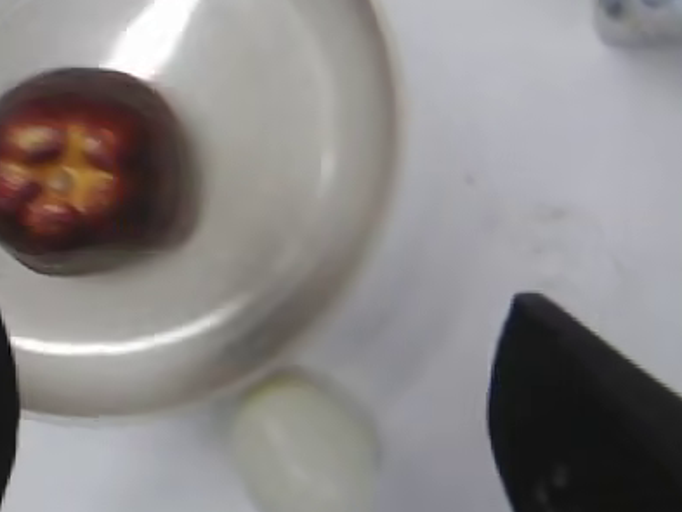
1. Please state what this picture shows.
The picture shows a blurry close-up view of a plate holding a dark red rounded object on a white surface, with a pale rounded object beside it and black gripper parts at the edges.
2. Is the plate @ (283,70) in excess of 20 centimetres from the lens? Yes or no?
yes
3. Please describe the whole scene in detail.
A shiny, pale grey plate rests on a white surface and holds a rounded, dark red and purple object with a yellow and red pattern on it. A pale, whitish-green rounded object lies beside the plate, and part of a light object with bluish markings appears at the upper right. Dark gripper parts intrude at the left and right edges, and the image is somewhat blurry.
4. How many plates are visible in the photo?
There is one plate visible.
